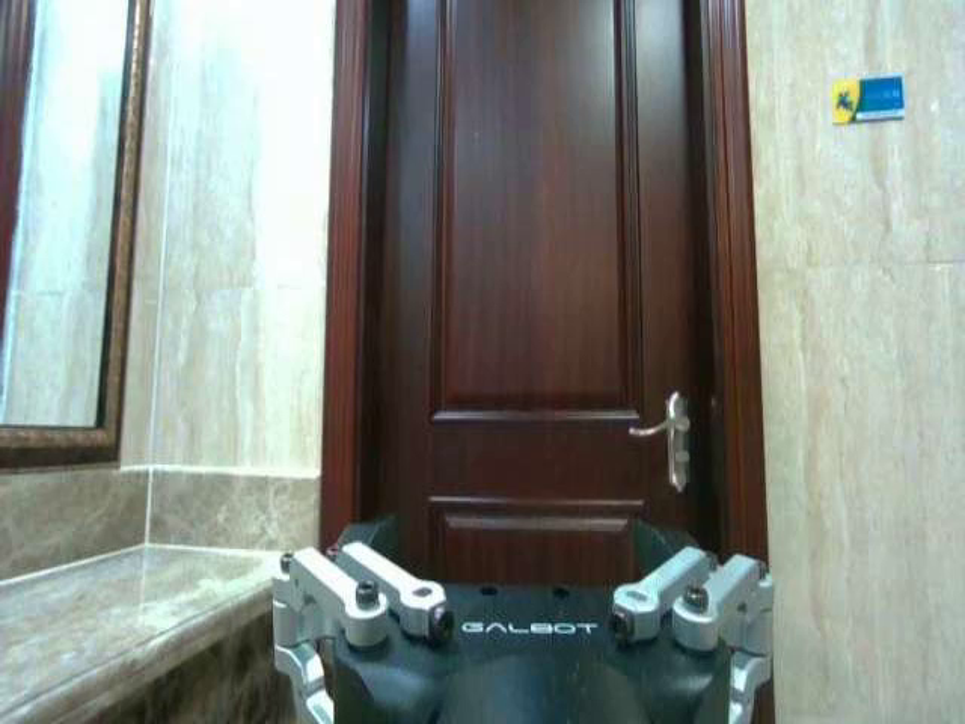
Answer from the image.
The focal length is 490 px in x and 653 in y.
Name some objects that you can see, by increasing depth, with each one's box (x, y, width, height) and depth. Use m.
- blue yellow sign: [832, 75, 73, 50], 0.933 m
- silver door handle: [629, 391, 62, 102], 0.985 m
- brown wooden door: [369, 0, 347, 582], 1.051 m
- framed mirror: [0, 0, 149, 468], 1.122 m

